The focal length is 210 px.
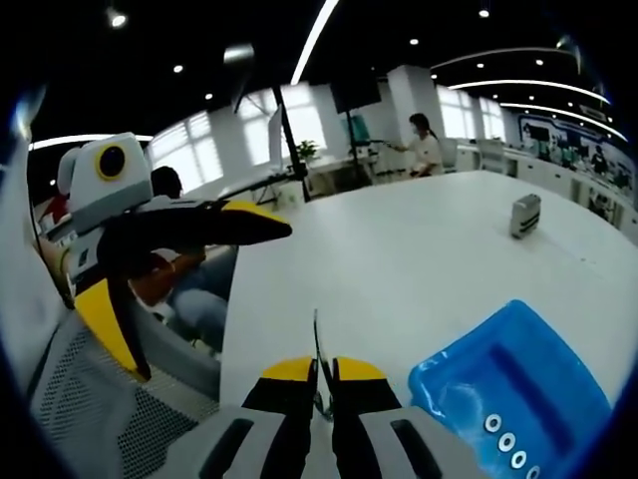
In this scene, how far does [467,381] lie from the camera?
11.7 centimetres

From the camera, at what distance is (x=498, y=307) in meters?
0.17

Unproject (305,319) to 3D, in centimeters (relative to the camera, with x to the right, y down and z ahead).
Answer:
(-1.9, 7.2, 23.0)

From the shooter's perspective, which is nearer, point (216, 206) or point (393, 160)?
point (216, 206)

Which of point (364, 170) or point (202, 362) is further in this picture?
point (364, 170)

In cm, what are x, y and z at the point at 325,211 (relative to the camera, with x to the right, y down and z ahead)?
(0.9, -12.3, 56.1)

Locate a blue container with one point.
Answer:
(512,393)

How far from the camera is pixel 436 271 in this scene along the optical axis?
251 mm

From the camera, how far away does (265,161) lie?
3.70 m

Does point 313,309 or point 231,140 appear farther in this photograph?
point 231,140

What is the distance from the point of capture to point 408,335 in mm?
181

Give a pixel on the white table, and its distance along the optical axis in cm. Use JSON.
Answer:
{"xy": [400, 259], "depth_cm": 29.3}

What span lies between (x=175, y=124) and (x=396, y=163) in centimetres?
476.4

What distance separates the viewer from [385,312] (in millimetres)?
215

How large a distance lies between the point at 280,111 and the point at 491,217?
0.71 m

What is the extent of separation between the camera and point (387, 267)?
0.931 feet

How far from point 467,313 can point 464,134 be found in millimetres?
5775

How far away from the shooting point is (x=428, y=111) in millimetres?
2828

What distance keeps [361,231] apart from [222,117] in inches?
168.95
